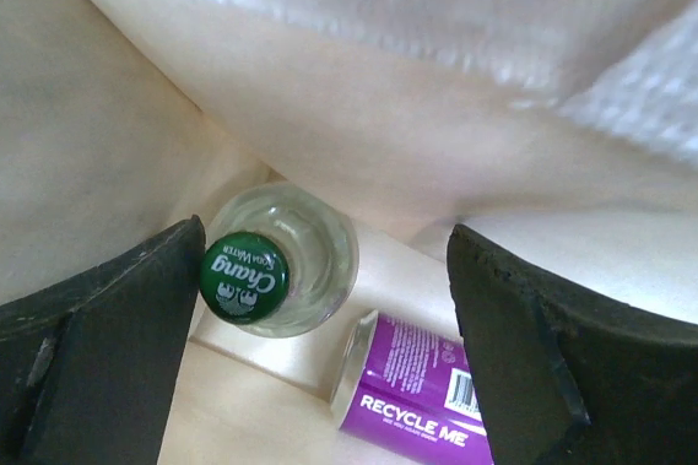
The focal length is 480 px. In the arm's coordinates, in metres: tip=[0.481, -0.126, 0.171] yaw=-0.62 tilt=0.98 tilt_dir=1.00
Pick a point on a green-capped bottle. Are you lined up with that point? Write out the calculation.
Green-capped bottle: at (281, 259)
Going straight down, the gripper lands at: (329, 233)
Offset right in the image ≈ -0.011 m
Offset up in the image ≈ -0.007 m
Image right, in the arm's axes = (cos(yaw), sin(yaw)) = (cos(-0.62), sin(-0.62)) = (0.814, -0.581)
Image up, in the arm's axes = (-sin(yaw), cos(yaw)) = (0.581, 0.814)
Move = offset right × image right + offset up × image up = -0.011 × (0.814, -0.581) + (-0.007) × (0.581, 0.814) = (-0.013, 0.001) m
New position = tip + move = (0.481, -0.126) + (-0.013, 0.001) = (0.468, -0.125) m
Length of the move = √((-0.013)² + 0.001²) = 0.013 m
Lined up (within 0.02 m)? 0.013 < 0.02, so yes
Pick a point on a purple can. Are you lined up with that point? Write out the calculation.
Purple can: at (404, 396)
Going straight down, the gripper lands at: (329, 233)
Offset right in the image ≈ 0.032 m
Offset up in the image ≈ -0.079 m
Image right, in the arm's axes = (cos(yaw), sin(yaw)) = (cos(-0.62), sin(-0.62)) = (0.814, -0.581)
Image up, in the arm's axes = (-sin(yaw), cos(yaw)) = (0.581, 0.814)
Move = offset right × image right + offset up × image up = 0.032 × (0.814, -0.581) + (-0.079) × (0.581, 0.814) = (-0.020, -0.083) m
New position = tip + move = (0.481, -0.126) + (-0.020, -0.083) = (0.461, -0.209) m
Length of the move = √((-0.020)² + (-0.083)²) = 0.085 m
Lined up (within 0.02 m)? 0.085 ≥ 0.02, so no
